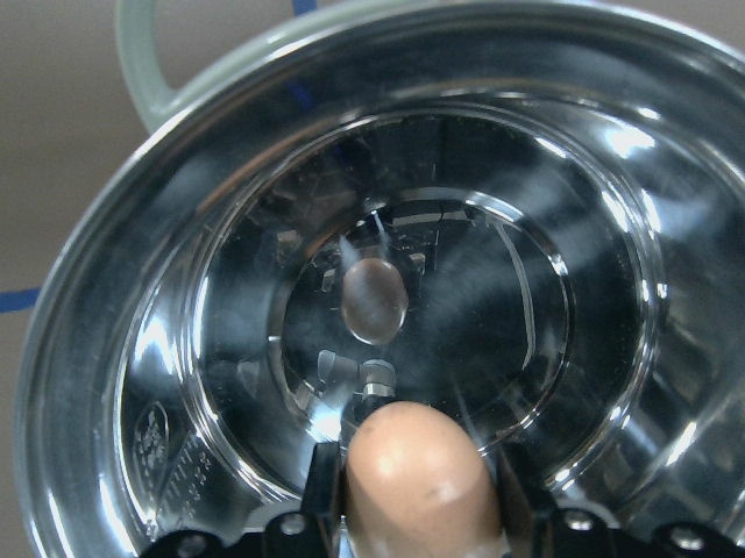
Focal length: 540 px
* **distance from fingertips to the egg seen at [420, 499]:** 27 mm
